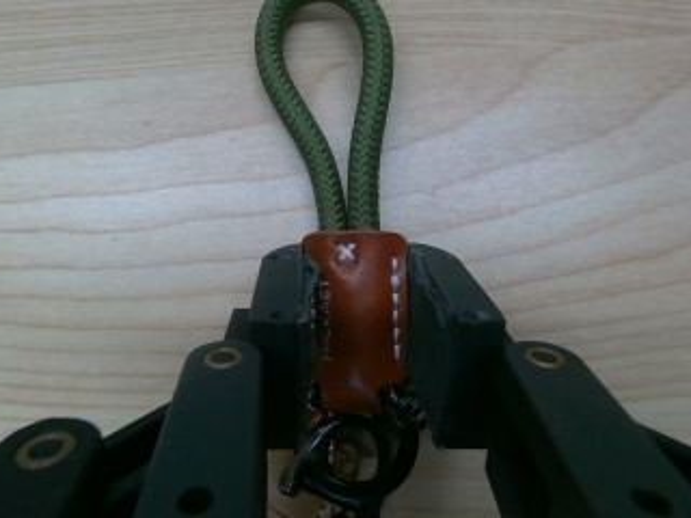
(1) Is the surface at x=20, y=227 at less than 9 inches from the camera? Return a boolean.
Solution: true
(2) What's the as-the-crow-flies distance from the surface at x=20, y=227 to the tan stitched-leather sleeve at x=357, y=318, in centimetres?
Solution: 9.2 centimetres
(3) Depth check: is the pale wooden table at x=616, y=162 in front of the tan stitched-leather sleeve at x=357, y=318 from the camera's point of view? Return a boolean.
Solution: false
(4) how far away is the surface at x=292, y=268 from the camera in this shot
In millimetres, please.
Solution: 85 millimetres
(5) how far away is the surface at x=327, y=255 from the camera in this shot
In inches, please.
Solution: 3.5 inches
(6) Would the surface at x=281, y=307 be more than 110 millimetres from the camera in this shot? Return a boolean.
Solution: false
